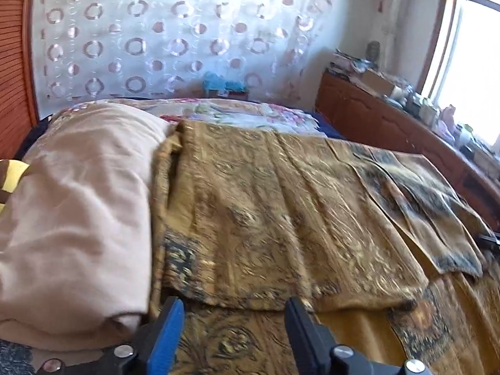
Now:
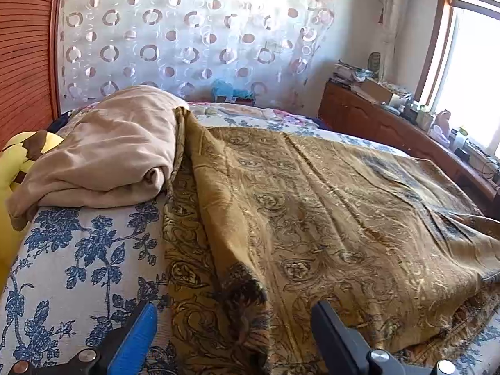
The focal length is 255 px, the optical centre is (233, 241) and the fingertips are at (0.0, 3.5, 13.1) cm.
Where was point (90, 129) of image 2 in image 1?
[32, 193]
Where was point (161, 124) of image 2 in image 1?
[127, 186]
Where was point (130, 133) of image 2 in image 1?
[78, 221]
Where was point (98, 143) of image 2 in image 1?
[33, 243]
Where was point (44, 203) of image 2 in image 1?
out of view
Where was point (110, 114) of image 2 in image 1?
[59, 163]
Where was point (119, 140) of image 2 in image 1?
[61, 239]
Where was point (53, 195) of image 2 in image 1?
out of view
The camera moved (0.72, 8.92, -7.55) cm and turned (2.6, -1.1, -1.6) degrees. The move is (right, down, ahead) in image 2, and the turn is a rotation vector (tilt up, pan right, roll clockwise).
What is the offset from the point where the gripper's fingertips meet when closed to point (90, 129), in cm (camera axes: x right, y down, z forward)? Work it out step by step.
In image 1: (32, 193)
Lens distortion: too large to triangulate
Depth by eye: about 22.4 cm
Right of the camera: about -15.5 cm
Down from the camera: about -12.2 cm
From the fingertips = (right, down, depth) - fingertips = (-15.5, -12.2, 22.4) - (0.0, 3.5, 13.1) = (-15.5, -15.7, 9.3) cm
Would the fingertips close on that exact spot? no
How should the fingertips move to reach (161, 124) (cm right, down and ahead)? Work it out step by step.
In image 1: (127, 186)
Lens distortion: too large to triangulate
Depth by eye: about 23.3 cm
Right of the camera: about -7.3 cm
Down from the camera: about -11.9 cm
From the fingertips = (right, down, depth) - fingertips = (-7.3, -11.9, 23.3) - (0.0, 3.5, 13.1) = (-7.3, -15.4, 10.2) cm
Would the fingertips close on that exact spot? no
